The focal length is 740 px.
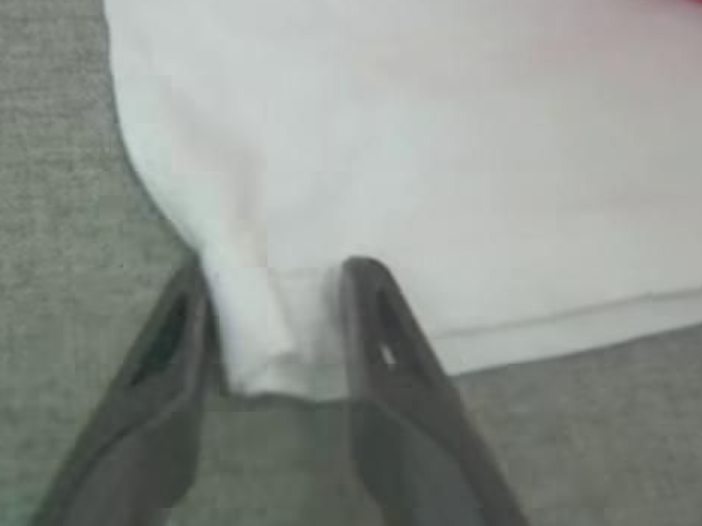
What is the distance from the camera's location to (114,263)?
97 millimetres

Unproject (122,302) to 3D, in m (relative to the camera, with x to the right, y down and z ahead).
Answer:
(-0.031, 0.005, 0.095)

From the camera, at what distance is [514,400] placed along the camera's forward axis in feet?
0.348

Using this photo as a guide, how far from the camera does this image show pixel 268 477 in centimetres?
9.1

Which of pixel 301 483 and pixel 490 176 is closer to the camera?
pixel 301 483

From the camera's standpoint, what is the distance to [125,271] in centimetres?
9.7

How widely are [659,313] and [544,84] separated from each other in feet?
0.151

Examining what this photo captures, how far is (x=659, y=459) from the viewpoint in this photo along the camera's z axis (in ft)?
0.351

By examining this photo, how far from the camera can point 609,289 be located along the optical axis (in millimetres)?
122

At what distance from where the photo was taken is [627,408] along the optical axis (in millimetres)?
109

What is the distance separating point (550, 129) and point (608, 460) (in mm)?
60

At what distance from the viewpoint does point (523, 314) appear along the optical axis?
0.385ft

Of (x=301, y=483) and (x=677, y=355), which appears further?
(x=677, y=355)

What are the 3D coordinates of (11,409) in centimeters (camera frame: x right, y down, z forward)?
(-4.2, 1.8, 8.6)

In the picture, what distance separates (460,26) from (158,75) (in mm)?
58

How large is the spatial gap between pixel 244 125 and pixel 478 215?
4.2cm

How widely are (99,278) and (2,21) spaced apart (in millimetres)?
48

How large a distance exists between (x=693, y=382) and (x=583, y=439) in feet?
0.074

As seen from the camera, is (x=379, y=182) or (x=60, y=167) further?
(x=379, y=182)

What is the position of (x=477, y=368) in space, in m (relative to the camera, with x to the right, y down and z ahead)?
(0.019, 0.016, 0.111)

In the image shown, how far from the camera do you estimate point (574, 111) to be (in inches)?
5.42
